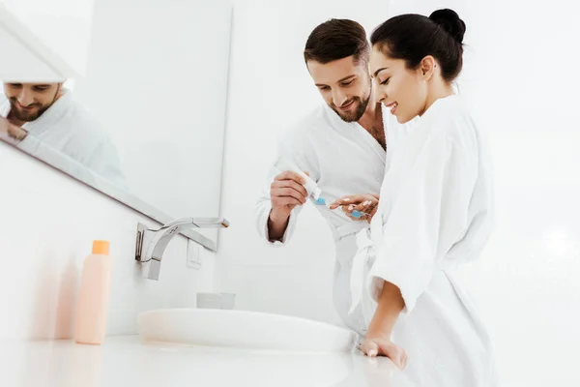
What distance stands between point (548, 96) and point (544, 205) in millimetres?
411

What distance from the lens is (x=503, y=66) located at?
2.03 meters

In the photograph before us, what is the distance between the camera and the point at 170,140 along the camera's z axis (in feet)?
4.99

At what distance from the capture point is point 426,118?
128cm

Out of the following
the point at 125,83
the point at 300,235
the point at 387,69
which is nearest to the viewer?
the point at 125,83

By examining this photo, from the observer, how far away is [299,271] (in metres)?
1.92

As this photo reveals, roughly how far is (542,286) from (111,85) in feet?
5.14

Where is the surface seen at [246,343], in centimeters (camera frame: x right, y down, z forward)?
(-7, 24, 87)

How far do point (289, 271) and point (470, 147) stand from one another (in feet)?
2.93

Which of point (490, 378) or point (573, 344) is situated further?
point (573, 344)

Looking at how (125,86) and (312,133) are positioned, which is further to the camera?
(312,133)

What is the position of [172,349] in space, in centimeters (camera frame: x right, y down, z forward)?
(-18, 24, 82)

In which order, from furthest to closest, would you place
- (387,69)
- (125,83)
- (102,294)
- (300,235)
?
(300,235), (387,69), (125,83), (102,294)

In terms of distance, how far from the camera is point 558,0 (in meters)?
2.07

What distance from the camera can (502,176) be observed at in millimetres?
1968

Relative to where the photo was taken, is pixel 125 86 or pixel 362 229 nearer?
pixel 125 86

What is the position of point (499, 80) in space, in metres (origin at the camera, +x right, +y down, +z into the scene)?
(0.79, -0.42, 2.02)

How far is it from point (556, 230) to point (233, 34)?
142 centimetres

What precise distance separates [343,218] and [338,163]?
0.18m

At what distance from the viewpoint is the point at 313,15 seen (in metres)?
2.07

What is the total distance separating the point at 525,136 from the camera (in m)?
1.98

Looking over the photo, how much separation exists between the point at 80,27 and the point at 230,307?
895mm

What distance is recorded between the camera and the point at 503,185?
1.96m
